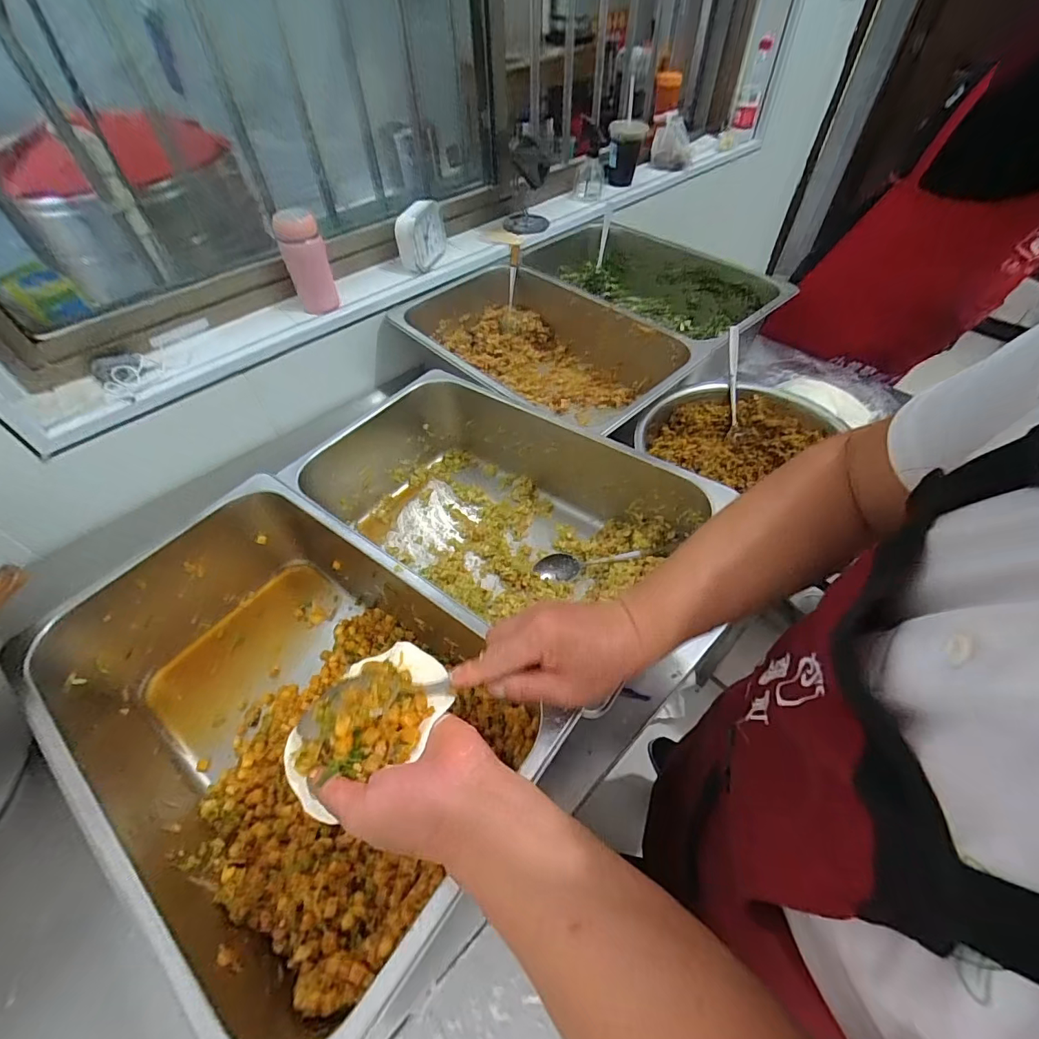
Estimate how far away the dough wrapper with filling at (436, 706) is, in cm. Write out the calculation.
Opposite edges: (437, 660), (301, 808)
Actual span ≈ 14.4 cm
Span in the image = √((437 - 301)² + (808 - 660)²) = 201 px
Focal length ≈ 470 px
Distance from the camera = focal length · actual span / span in the image = 470 · 14.4 / 201 = 33.7 cm
